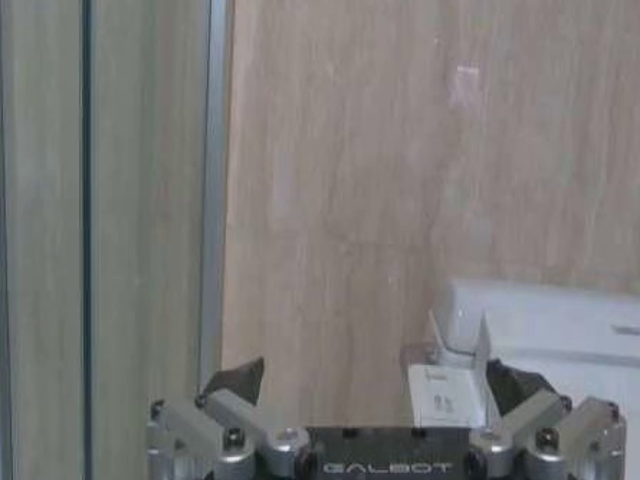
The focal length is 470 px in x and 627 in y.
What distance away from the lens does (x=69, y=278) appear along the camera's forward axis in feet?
1.515

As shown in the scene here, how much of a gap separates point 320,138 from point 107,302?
40.7 cm

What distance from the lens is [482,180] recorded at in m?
0.791

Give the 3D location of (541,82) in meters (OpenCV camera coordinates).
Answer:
(0.379, -0.202, 0.759)

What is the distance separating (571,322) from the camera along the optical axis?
1.922ft

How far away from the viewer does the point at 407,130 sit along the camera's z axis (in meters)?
0.789

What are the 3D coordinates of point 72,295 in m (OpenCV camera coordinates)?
(-0.235, 0.040, 0.465)

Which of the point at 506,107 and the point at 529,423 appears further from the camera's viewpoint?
the point at 506,107

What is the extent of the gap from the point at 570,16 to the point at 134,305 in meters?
0.754

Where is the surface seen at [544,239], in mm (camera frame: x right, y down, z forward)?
(404, 0, 801)

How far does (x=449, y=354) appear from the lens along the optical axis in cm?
65.5

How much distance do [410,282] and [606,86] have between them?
0.422m

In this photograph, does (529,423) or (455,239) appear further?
(455,239)

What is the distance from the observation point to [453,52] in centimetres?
76.4

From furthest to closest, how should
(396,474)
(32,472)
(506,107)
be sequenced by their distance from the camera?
(506,107) → (32,472) → (396,474)

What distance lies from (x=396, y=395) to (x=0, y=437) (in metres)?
0.601

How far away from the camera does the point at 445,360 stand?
2.151 ft

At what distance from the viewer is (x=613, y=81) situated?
0.751m

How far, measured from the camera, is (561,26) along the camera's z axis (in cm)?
74.3

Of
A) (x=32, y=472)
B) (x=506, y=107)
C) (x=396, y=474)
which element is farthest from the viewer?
(x=506, y=107)

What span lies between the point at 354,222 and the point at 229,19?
1.076ft

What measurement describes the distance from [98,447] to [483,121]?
0.660 m

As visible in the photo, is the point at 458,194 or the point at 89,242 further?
the point at 458,194
